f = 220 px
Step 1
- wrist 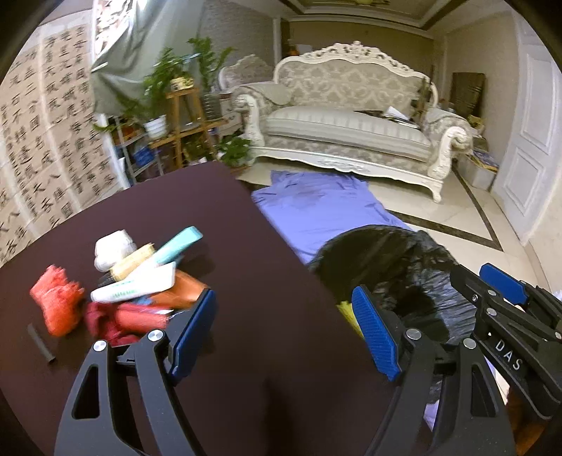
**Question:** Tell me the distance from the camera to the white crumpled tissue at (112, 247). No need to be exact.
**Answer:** Approximately 7 inches

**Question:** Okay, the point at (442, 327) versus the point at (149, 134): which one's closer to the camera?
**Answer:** The point at (442, 327)

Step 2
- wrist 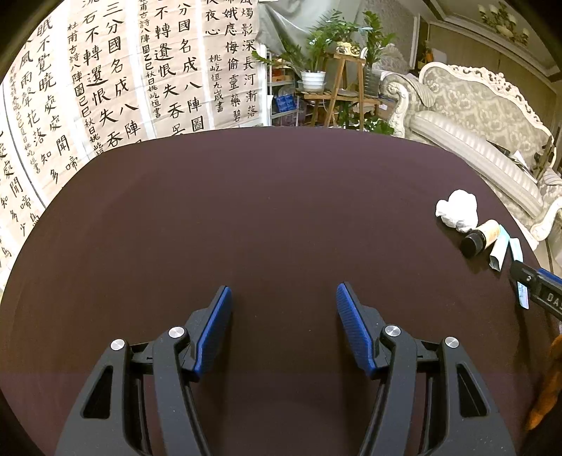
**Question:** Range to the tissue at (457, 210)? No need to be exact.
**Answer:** Approximately 6 inches

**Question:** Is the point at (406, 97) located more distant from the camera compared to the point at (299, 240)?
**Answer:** Yep

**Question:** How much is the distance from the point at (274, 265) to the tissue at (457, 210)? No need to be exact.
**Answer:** Approximately 7 inches

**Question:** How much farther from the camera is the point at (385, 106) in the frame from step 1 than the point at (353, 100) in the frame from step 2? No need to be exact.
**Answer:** 17 inches

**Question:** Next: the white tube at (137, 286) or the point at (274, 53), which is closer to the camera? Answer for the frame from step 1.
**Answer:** The white tube at (137, 286)

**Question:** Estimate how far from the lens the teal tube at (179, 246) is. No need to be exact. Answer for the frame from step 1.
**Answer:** Approximately 7 inches

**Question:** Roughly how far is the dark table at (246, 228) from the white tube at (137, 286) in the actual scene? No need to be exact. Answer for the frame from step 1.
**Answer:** Approximately 5 inches

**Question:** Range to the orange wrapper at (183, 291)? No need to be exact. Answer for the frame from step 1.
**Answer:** Approximately 6 inches

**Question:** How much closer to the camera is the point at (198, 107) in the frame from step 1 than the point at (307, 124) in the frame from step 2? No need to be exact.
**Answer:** 16 inches

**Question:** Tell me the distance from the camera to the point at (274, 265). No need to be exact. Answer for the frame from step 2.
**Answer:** Approximately 6 inches

